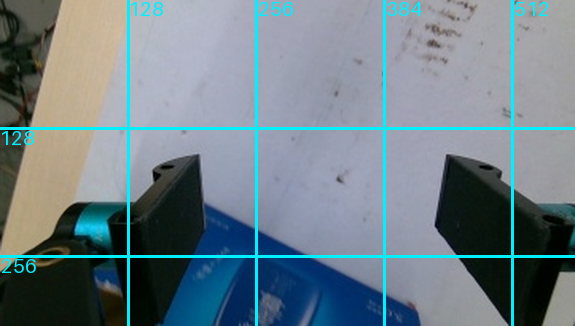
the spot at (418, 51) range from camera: 29.7 cm
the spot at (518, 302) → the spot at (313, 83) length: 26.5 cm
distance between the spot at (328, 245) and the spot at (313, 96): 14.5 cm
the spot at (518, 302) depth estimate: 7.3 cm
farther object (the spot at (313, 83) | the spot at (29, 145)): The spot at (29, 145)
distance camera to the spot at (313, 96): 31.8 cm
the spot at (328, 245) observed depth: 33.8 cm
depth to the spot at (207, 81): 33.1 cm
